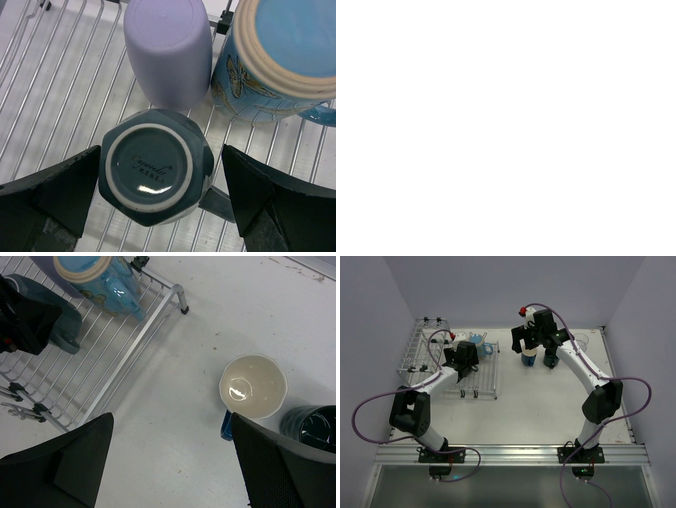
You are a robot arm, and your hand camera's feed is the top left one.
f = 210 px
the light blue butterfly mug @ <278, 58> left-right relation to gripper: Right.
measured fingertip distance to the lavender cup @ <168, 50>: 3 in.
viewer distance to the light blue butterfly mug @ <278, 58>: 4 in.
